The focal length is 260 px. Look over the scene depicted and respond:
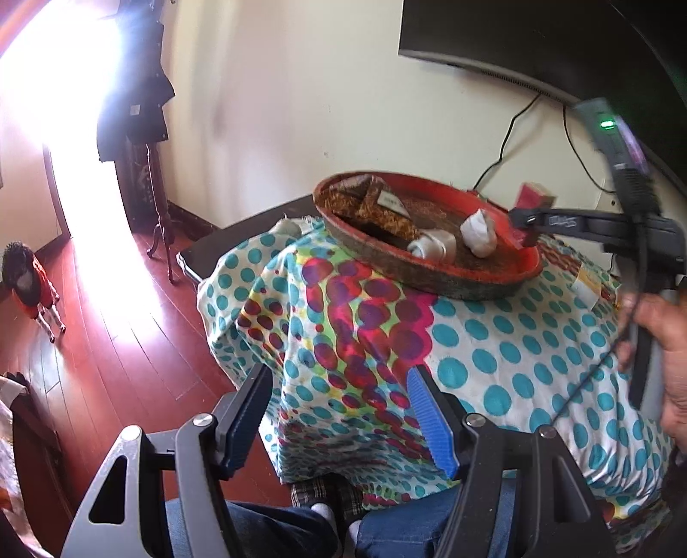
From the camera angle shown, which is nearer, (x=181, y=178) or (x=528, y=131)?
(x=528, y=131)

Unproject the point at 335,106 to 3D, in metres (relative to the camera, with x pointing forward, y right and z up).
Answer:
(0.620, -0.010, 0.547)

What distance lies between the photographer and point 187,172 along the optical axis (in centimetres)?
130.0

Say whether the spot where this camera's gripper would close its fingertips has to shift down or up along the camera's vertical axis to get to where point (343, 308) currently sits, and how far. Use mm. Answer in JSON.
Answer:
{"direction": "up", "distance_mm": 24}

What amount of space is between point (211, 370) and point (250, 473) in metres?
0.372

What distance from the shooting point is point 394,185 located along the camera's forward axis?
17.77 inches

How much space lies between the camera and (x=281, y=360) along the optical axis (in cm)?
37.5

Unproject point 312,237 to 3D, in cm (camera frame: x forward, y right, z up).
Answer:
(30.2, -3.1, 6.8)

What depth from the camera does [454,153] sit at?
520 mm

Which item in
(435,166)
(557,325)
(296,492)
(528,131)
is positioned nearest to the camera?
(557,325)

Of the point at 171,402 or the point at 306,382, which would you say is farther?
the point at 171,402

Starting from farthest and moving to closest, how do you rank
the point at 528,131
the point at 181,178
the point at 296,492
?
the point at 181,178 > the point at 296,492 > the point at 528,131

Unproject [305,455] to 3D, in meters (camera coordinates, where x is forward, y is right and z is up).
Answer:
(0.415, -0.062, -0.291)

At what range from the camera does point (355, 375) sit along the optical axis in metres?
0.242

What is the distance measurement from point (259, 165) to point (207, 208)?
0.613 m

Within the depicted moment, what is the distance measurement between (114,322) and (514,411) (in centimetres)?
136.2

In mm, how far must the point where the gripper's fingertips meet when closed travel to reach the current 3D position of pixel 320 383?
159

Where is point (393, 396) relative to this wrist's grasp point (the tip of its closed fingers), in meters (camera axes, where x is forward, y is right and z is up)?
(0.092, 0.049, -0.056)

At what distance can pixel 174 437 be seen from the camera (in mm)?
64

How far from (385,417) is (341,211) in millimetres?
218

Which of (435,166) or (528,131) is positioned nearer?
(528,131)

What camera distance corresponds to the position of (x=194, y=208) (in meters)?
1.448

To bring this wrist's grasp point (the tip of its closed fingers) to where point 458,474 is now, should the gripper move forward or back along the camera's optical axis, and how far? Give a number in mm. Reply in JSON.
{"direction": "back", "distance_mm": 72}

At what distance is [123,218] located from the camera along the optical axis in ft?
4.931

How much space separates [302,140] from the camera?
2.465 ft

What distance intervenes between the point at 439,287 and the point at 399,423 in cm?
14.2

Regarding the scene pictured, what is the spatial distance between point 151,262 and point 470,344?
1573mm
